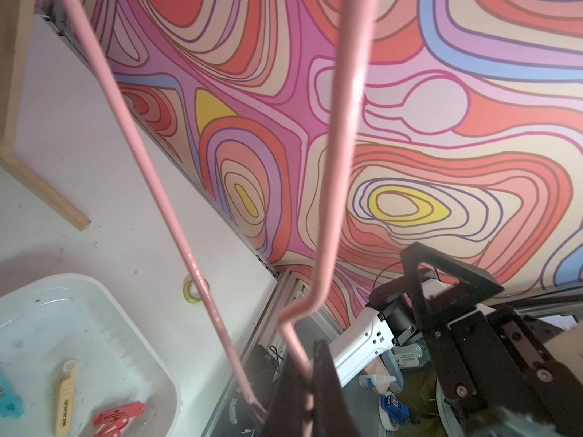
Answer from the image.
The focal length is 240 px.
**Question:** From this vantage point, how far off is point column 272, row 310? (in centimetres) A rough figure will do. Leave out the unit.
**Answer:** 60

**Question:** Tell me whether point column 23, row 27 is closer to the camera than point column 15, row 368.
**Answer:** Yes

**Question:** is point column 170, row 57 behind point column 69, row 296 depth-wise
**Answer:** Yes

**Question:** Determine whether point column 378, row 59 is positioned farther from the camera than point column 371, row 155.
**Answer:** No

